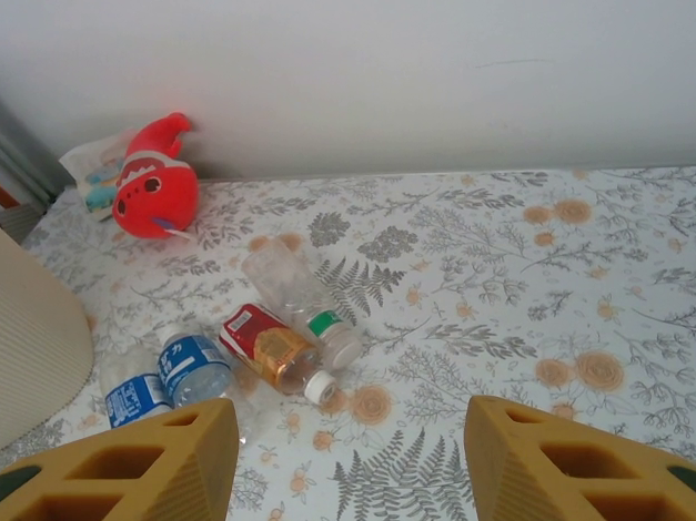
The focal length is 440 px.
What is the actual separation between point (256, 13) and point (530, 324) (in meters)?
0.484

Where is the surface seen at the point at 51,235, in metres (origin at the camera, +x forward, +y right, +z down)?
(0.724, -0.495, -0.042)

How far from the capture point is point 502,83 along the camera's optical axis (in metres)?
0.546

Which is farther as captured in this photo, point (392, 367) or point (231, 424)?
point (392, 367)

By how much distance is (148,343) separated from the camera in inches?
21.28

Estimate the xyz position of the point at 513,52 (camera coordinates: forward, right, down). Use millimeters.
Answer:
(514, 196, -246)

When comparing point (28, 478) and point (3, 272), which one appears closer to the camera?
point (28, 478)

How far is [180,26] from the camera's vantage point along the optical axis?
22.41 inches

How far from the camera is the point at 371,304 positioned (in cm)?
50.3

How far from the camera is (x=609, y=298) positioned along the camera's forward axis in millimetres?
442

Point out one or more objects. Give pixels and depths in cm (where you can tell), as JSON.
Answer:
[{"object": "clear green-banded bottle", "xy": [292, 286]}, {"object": "red-labelled bottle", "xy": [264, 345], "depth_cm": 43.1}]

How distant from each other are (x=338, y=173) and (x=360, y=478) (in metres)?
0.471

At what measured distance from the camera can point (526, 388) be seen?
1.334 feet

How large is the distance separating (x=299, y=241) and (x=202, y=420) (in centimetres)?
51.4

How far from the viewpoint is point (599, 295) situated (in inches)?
17.57

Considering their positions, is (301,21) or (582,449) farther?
(301,21)

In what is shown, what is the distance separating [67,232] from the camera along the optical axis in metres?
0.721

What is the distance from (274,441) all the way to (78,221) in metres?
0.547
